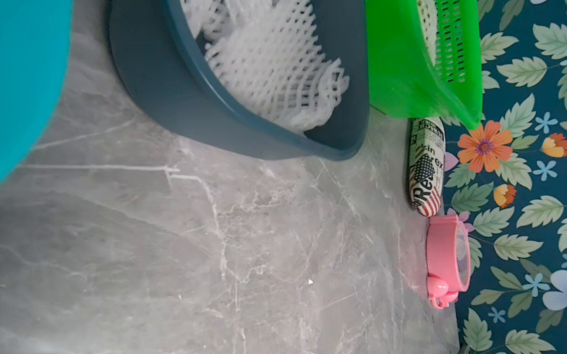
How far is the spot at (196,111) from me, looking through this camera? Maybe 0.155 metres.
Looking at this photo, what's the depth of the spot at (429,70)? I'd estimate 0.273 metres.
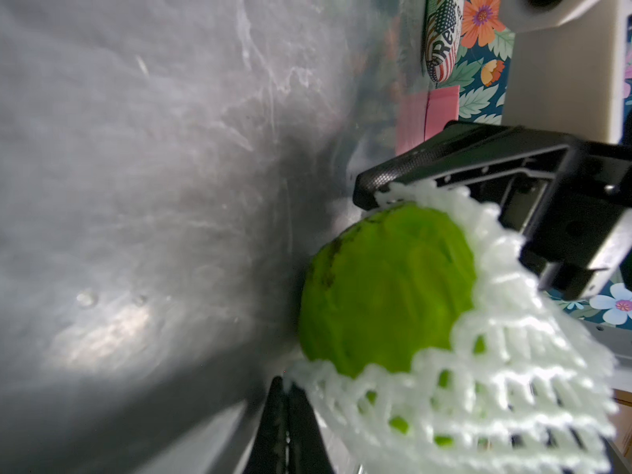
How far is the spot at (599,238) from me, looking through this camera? Maybe 0.121 metres.
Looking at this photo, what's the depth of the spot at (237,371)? I'd estimate 0.078 metres.
